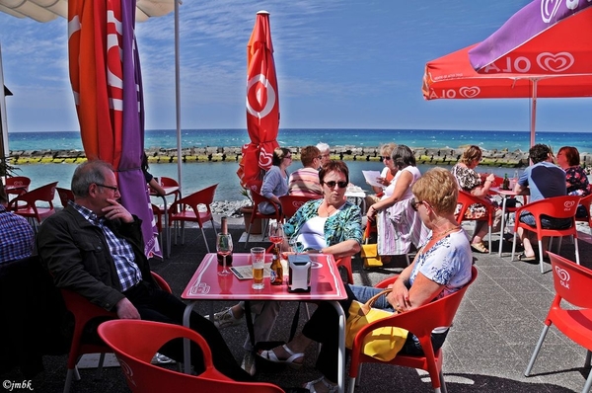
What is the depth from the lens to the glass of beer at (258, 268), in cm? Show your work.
Opposite edges: (257, 246), (257, 289)
Real span across the line of sight ≈ 20.5 cm
Span in pixels = 289 − 246 = 43 px
Focal length ≈ 450 px
Distance from the camera = focal length × real span ÷ span in pixels = 450 × 20.5 ÷ 43 = 214.5 cm
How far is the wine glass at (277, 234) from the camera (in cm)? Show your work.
Opposite edges: (276, 219), (276, 250)
Real span across the line of sight ≈ 16.8 cm
Span in pixels = 250 − 219 = 31 px
Distance from the camera = focal length × real span ÷ span in pixels = 450 × 16.8 ÷ 31 = 243.9 cm
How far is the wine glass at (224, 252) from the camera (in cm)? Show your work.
Opposite edges: (224, 233), (224, 275)
Real span across the line of sight ≈ 22.5 cm
Span in pixels = 275 − 233 = 42 px
Distance from the camera = focal length × real span ÷ span in pixels = 450 × 22.5 ÷ 42 = 241.1 cm
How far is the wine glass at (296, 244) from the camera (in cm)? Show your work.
Opposite edges: (296, 236), (296, 253)
Real span across the line of sight ≈ 12.6 cm
Span in pixels = 253 − 236 = 17 px
Distance from the camera = focal length × real span ÷ span in pixels = 450 × 12.6 ÷ 17 = 333.5 cm
